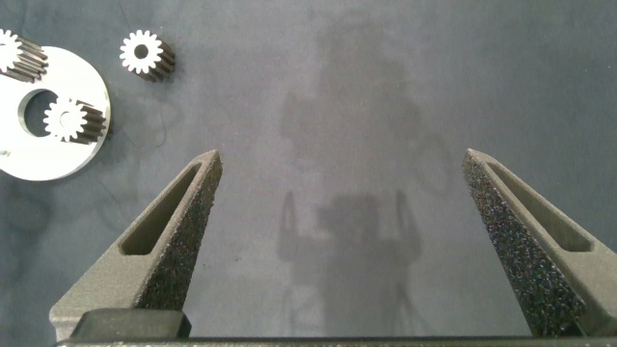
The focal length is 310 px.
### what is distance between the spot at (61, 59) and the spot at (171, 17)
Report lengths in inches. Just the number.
4.7

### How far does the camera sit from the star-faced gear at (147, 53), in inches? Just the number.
11.9

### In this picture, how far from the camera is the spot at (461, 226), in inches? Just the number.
11.3

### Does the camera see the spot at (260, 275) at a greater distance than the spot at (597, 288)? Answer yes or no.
Yes

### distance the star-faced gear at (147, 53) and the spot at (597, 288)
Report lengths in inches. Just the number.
14.0

